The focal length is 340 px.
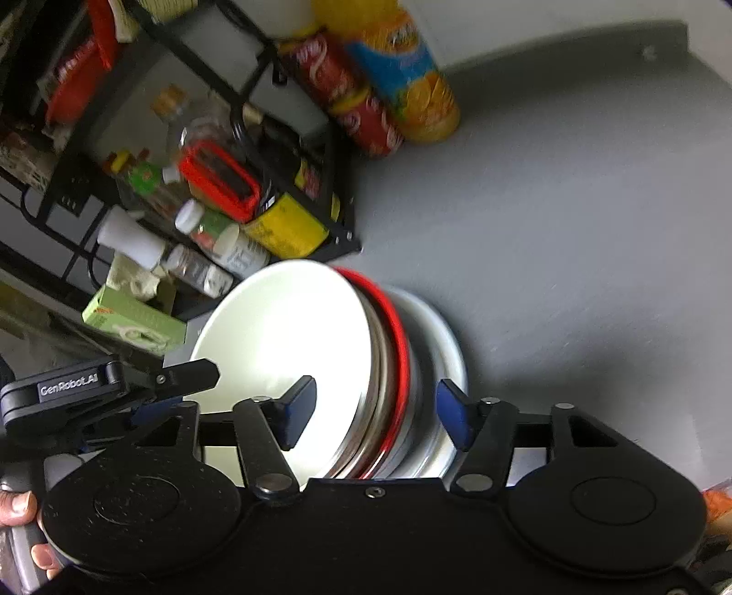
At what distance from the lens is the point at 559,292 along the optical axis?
0.788 feet

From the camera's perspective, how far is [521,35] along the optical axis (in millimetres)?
301

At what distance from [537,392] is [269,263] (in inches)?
13.48

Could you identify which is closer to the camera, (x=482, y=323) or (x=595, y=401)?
(x=595, y=401)

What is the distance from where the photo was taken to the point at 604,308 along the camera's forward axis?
0.217 m

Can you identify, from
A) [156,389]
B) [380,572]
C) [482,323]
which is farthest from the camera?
[482,323]

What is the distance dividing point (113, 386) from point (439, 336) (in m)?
0.205

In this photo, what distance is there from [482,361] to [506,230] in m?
0.120

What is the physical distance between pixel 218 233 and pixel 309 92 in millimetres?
200

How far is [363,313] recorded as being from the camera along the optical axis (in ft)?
0.557

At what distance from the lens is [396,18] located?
0.782 feet

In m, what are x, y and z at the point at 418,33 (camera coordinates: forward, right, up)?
(0.263, 0.041, 0.271)

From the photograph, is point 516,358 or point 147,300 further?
point 147,300

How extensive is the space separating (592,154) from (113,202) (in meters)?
0.706

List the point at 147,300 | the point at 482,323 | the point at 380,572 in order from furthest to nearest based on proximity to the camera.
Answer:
the point at 147,300 → the point at 482,323 → the point at 380,572

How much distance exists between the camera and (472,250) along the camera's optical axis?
0.294 metres

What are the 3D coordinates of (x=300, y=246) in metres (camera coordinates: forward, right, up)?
(0.346, -0.082, 0.057)

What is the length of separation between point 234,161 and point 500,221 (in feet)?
0.821

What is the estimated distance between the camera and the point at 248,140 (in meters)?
0.231

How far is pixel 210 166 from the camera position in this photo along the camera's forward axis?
262 mm

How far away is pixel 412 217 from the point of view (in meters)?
0.343

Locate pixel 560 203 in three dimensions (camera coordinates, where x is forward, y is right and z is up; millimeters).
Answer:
(266, 166, 88)

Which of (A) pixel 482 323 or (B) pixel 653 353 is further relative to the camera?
(A) pixel 482 323
